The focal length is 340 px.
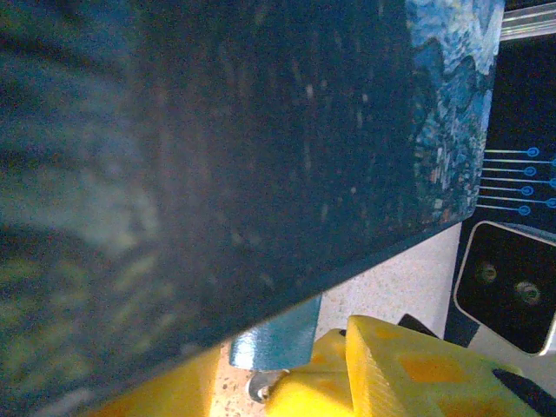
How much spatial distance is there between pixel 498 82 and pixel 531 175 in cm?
20.2

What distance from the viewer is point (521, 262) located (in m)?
0.127

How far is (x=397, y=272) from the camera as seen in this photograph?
0.320 meters

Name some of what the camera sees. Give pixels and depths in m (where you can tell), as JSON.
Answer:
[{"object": "padlock", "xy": [274, 339], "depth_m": 0.088}, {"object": "case", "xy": [216, 147]}]

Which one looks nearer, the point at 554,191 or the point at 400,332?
the point at 400,332

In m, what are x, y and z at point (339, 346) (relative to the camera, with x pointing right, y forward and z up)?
(0.023, 0.126, -0.052)

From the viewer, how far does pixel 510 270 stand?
130 millimetres

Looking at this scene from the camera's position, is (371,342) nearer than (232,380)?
Yes

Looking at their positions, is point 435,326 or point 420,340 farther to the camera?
point 435,326

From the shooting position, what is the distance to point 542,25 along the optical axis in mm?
630

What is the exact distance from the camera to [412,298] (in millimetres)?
378

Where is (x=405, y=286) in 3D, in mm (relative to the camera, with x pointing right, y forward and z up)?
(132, 348, -81)

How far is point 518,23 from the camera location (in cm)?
64.7

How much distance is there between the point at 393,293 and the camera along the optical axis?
32.0cm

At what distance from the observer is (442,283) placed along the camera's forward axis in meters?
0.523

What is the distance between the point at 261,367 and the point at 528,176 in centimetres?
71.1

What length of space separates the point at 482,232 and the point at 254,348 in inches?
4.34

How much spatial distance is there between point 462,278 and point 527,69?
707 mm
